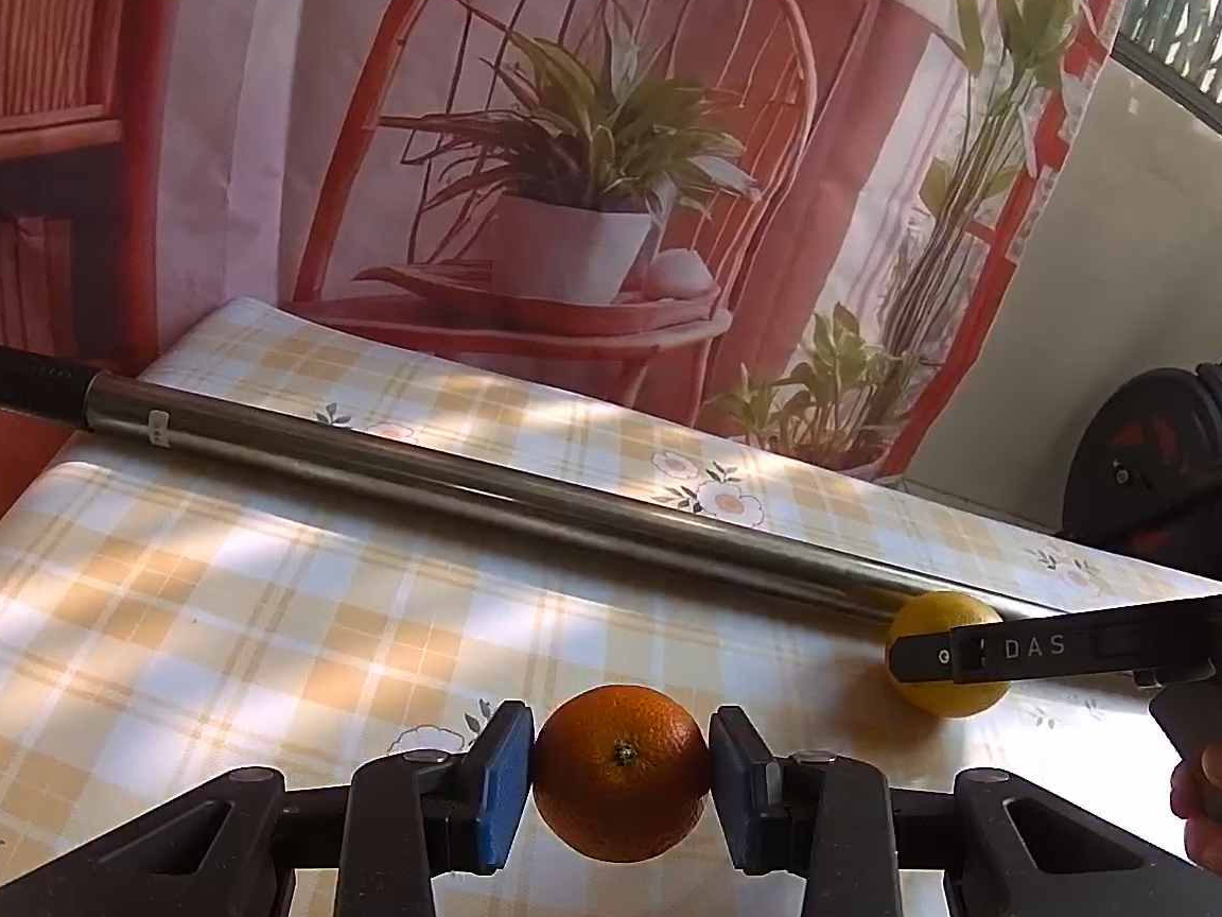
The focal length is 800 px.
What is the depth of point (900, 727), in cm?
32.3
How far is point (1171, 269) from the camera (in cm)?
124.7
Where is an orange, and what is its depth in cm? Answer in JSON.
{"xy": [622, 780], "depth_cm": 13.3}
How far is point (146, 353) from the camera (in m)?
0.459
